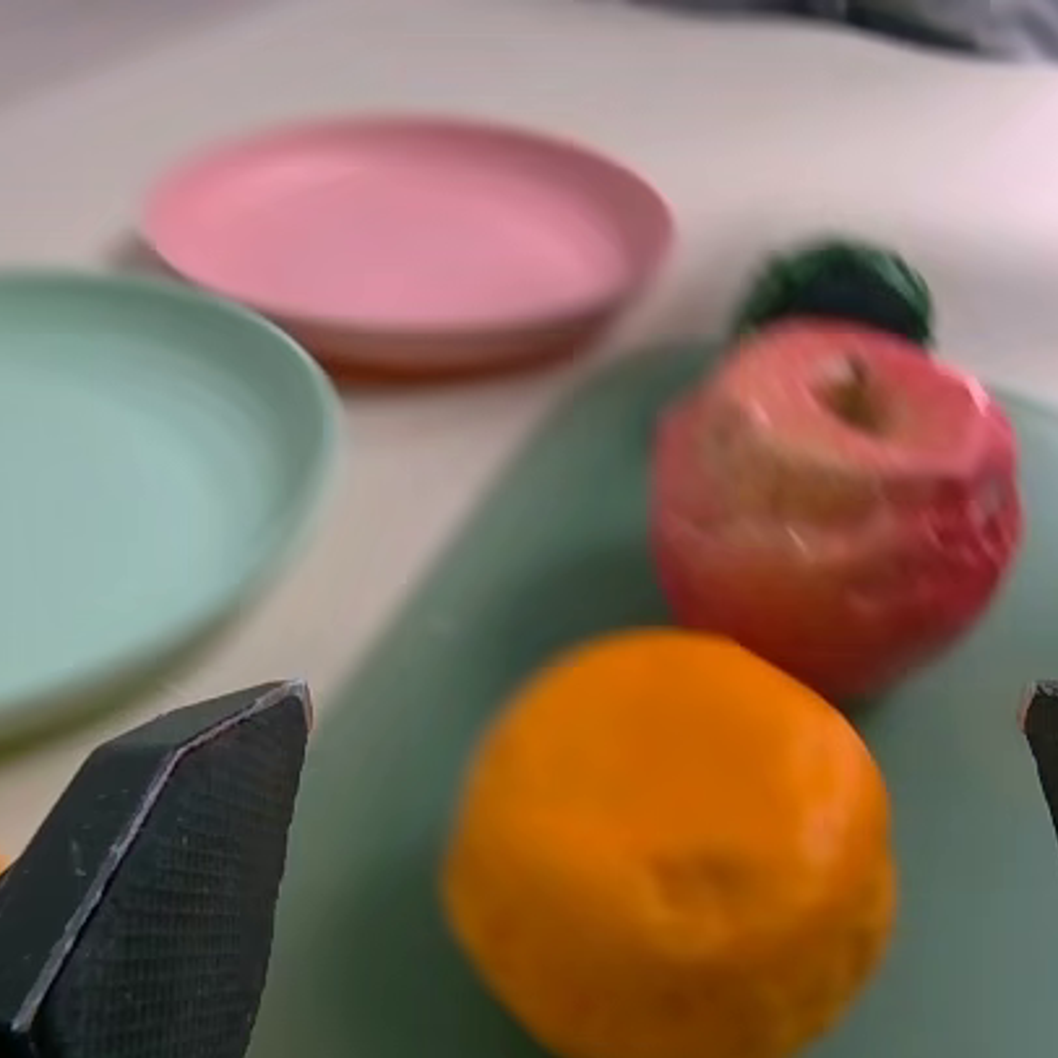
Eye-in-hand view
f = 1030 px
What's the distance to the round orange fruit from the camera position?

approx. 13.6 cm

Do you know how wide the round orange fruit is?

approx. 6.6 cm

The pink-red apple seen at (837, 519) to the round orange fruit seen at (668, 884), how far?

approx. 8.4 cm

